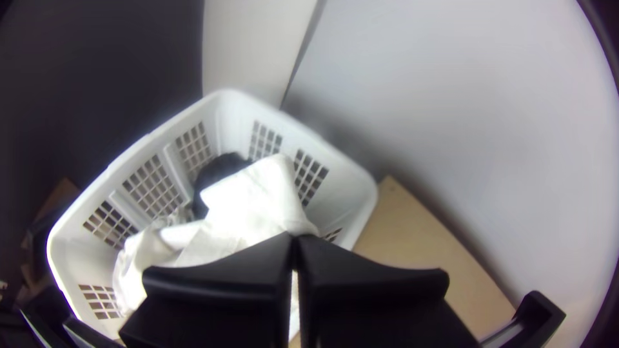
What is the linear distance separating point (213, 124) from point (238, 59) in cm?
50.2

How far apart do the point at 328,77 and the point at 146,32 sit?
0.746m

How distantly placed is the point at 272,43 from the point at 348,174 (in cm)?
56.0

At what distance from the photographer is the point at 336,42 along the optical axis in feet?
1.787

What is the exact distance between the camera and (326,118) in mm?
738

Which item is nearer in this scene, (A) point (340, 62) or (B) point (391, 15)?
(B) point (391, 15)

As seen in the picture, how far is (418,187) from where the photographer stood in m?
0.650

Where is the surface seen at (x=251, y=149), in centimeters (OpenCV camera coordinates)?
(-10.7, -7.2, 54.5)

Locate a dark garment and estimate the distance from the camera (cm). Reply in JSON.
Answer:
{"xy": [218, 170], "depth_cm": 52.4}

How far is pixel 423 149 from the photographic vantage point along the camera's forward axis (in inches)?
22.39

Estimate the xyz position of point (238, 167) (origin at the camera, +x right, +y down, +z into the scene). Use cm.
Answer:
(-14.0, -2.8, 54.5)

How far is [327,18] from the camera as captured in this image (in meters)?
0.507

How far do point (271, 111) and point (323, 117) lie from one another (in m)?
0.337

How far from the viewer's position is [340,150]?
0.782 meters

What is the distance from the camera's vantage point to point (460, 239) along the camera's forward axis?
62.6cm

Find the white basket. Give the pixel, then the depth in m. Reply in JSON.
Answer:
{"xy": [225, 111], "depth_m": 0.480}

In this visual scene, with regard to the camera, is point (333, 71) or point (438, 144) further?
point (333, 71)

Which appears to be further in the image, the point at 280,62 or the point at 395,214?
the point at 280,62

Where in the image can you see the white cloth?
(248, 196)

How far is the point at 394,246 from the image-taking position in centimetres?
37.7
